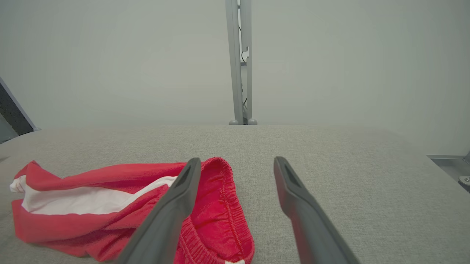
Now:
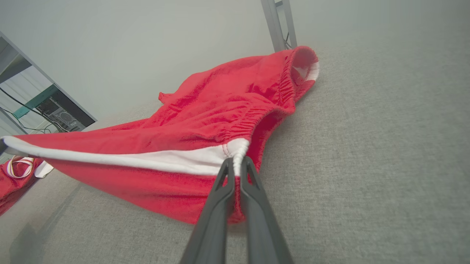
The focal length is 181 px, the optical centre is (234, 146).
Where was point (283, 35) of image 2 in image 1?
[242, 99]
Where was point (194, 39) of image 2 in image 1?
[168, 80]
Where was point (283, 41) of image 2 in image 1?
[241, 103]
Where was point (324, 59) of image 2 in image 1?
[264, 143]
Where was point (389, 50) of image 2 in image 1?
[301, 150]
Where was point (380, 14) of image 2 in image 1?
[309, 107]
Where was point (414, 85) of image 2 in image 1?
[306, 181]
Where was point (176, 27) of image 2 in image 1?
[154, 65]
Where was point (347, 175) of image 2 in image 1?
[261, 232]
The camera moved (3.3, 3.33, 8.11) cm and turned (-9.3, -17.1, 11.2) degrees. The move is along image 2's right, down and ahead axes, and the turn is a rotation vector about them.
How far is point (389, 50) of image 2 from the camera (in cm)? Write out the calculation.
In image 1: (301, 150)
Lens distortion: too large to triangulate
Depth ~ 19.7 cm
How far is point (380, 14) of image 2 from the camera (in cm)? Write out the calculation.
In image 1: (309, 107)
Lens distortion: too large to triangulate
Depth ~ 45.9 cm
